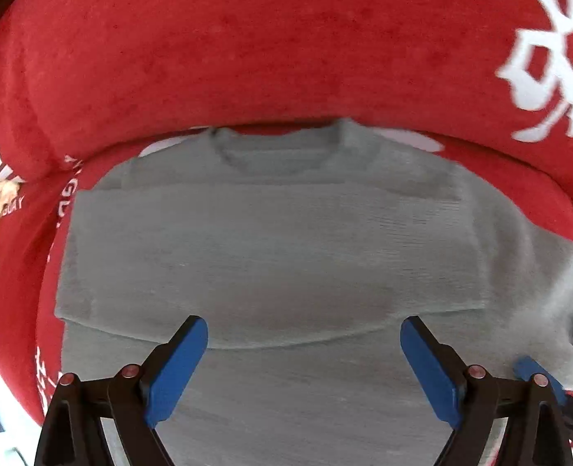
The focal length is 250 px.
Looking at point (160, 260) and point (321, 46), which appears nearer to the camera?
point (321, 46)

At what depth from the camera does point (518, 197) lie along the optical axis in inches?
7.50

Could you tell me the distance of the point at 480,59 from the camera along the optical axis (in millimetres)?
109

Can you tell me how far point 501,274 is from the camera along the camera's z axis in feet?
0.51

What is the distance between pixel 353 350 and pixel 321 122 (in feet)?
0.64

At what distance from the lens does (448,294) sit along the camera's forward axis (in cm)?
16.0

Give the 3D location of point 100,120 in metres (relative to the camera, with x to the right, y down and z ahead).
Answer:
(-0.207, -0.126, 0.207)

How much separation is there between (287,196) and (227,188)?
0.05 meters

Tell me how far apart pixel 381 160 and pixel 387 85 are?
6.8cm

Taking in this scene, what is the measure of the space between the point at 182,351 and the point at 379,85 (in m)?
0.21

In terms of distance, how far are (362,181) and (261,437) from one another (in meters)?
0.22

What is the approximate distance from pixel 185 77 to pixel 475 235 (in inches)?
10.66

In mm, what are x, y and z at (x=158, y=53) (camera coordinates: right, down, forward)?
(-98, -135, 140)

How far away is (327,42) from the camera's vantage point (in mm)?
133

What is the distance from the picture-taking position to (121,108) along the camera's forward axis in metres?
0.20

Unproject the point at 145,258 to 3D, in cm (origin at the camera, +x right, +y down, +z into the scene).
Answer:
(-12.8, 2.1, 20.7)

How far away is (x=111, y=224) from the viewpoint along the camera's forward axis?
0.23m

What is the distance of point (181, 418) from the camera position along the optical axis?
0.15 metres

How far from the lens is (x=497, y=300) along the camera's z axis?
14.9 cm

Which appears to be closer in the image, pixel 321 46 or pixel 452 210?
pixel 321 46

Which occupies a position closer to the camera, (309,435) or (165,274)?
(309,435)
